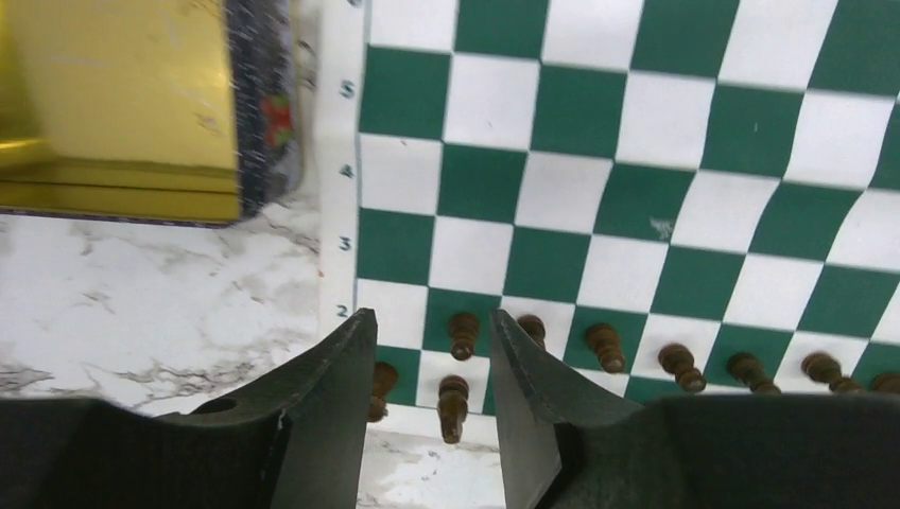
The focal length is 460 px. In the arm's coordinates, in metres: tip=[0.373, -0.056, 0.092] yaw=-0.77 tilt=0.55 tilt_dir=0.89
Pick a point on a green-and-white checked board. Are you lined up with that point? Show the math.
Green-and-white checked board: pixel (613, 161)
Where the gripper would land: (446, 248)
Offset right in the image ≈ 0.074 m
Offset up in the image ≈ 0.043 m
Image right, in the arm's axes = (cos(yaw), sin(yaw)) = (cos(-0.77), sin(-0.77)) = (0.718, -0.696)
Image up, in the arm's axes = (-sin(yaw), cos(yaw)) = (0.696, 0.718)
Move = offset right × image right + offset up × image up = 0.074 × (0.718, -0.696) + 0.043 × (0.696, 0.718) = (0.083, -0.021) m
Goal = tip + move = (0.373, -0.056) + (0.083, -0.021) = (0.456, -0.077) m
Length of the move = √(0.083² + (-0.021)²) = 0.086 m
Lined up (within 0.02 m)? 0.086 ≥ 0.02, so no
